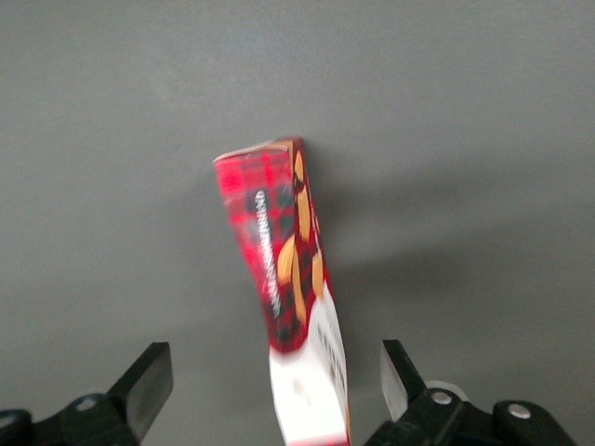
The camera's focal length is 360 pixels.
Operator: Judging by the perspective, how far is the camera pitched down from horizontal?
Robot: 77 degrees
